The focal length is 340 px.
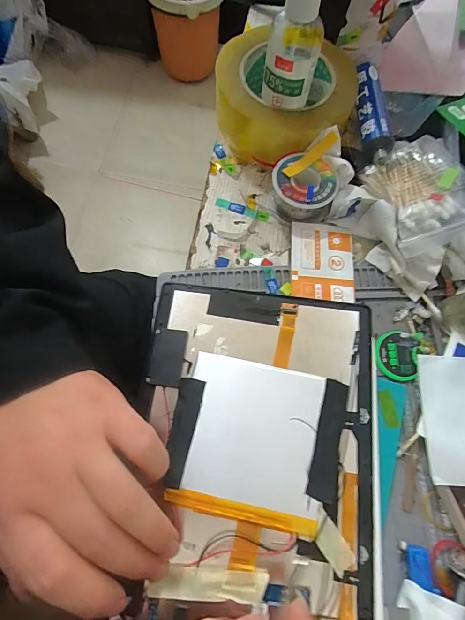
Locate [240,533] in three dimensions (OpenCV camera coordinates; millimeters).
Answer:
(5, 137, 210)

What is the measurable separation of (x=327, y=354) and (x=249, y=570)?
141 millimetres

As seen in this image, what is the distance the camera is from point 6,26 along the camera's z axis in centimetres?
116.6

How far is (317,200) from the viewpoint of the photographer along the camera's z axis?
0.275 meters

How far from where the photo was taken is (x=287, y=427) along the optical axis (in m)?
0.227

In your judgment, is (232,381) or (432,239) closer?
(232,381)

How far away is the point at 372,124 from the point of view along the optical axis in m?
0.293

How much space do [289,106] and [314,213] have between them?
90 mm

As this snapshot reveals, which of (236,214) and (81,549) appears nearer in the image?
(81,549)

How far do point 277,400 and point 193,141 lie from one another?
1.294m

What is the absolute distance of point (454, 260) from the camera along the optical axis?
27.2cm

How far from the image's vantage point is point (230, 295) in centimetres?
26.2

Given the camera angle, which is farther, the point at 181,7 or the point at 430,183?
the point at 181,7

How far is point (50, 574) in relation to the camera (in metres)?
0.151

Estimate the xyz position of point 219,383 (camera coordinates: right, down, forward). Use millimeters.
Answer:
(-9, 51, 237)

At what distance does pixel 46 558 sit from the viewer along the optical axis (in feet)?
0.499

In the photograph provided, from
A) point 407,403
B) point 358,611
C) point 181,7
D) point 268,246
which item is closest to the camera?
point 358,611

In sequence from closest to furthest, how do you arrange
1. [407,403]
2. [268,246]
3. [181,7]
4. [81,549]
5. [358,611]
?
[81,549] < [358,611] < [407,403] < [268,246] < [181,7]

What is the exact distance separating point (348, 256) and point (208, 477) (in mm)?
197

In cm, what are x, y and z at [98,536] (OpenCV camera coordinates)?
(-6.4, 10.8, 16.4)

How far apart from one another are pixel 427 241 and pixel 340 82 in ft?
0.520

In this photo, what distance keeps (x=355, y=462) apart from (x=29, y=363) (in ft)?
0.673

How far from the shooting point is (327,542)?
20.6 centimetres
